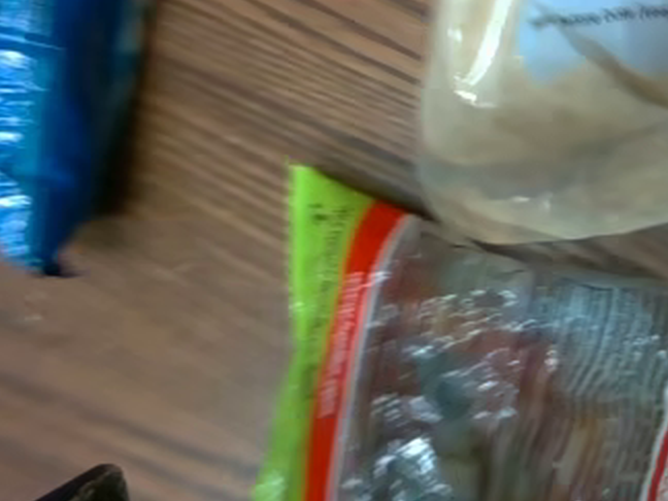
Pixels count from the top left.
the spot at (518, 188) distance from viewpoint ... 135 millimeters
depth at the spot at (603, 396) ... 145 millimeters
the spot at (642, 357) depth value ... 140 millimeters
